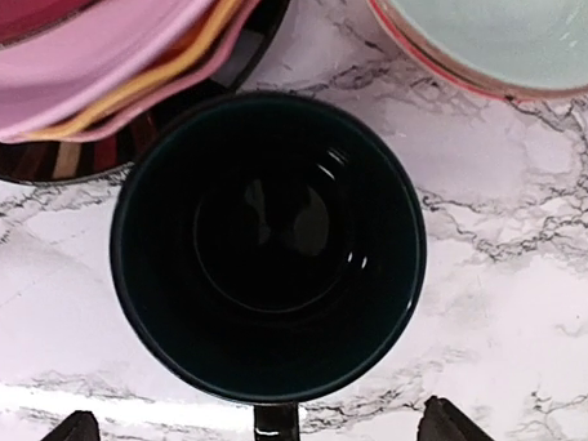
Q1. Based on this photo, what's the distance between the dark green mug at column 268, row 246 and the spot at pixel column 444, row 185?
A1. I get 3.5 in.

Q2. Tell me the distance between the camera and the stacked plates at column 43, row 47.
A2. Somewhere near 4.8 in.

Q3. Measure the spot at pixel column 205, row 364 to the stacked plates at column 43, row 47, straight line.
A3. My estimate is 4.6 in.

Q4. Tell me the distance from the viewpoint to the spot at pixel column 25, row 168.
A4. That's 6.8 in.

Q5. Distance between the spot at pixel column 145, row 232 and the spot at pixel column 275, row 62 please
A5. roughly 4.3 in

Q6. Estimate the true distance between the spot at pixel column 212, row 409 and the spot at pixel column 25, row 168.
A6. Roughly 5.8 in in a straight line.

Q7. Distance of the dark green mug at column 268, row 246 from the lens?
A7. I'd estimate 7.7 in.

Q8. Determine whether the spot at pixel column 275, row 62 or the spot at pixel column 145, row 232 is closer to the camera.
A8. It looks like the spot at pixel column 145, row 232 is nearer.

